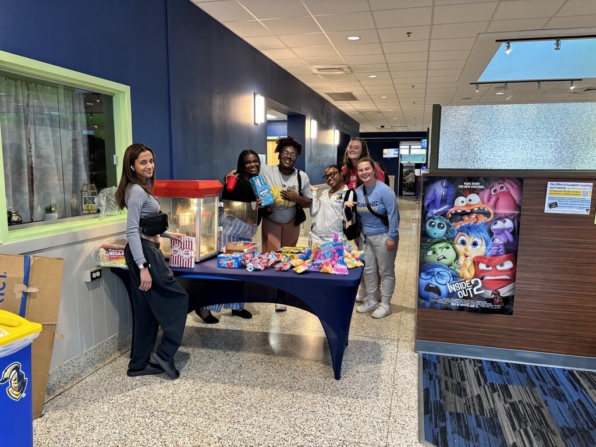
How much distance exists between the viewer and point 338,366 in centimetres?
284

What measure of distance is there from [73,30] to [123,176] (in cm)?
100

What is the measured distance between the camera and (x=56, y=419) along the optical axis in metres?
2.38

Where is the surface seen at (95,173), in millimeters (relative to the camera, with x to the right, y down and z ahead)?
(-1475, -363, 3166)

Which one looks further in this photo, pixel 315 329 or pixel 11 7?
pixel 315 329

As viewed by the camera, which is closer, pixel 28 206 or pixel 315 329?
pixel 28 206

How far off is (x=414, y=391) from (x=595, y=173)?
1877 mm

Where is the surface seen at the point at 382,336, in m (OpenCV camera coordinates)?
(0.70, 0.94, 3.62)

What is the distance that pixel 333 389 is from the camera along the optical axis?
2.74m

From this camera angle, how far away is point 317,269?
2.80 metres

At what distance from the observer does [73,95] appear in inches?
116

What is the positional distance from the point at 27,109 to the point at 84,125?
1.51 feet

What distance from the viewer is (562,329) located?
303 centimetres

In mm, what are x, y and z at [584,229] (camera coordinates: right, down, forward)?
(1936, 37, 2938)

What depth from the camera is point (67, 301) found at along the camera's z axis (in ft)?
9.02

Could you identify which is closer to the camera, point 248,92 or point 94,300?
point 94,300

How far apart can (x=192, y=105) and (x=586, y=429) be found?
3939 mm

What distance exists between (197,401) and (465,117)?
102 inches

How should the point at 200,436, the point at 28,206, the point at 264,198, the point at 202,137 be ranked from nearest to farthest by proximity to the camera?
the point at 200,436, the point at 28,206, the point at 264,198, the point at 202,137

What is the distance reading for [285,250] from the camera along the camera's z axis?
3.19 metres

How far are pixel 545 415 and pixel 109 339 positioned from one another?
2856 mm

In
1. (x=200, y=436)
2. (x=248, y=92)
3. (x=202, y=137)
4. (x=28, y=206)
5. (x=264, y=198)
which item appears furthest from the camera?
(x=248, y=92)

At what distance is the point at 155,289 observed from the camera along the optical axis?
2.73 metres
